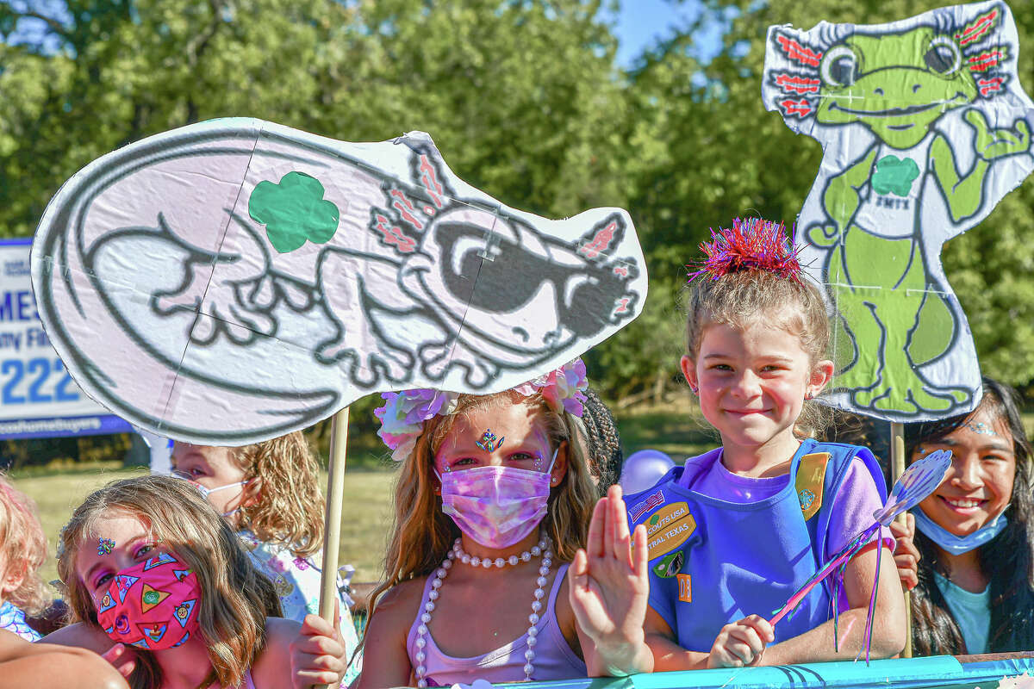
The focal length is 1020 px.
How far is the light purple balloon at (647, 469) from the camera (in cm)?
409.0
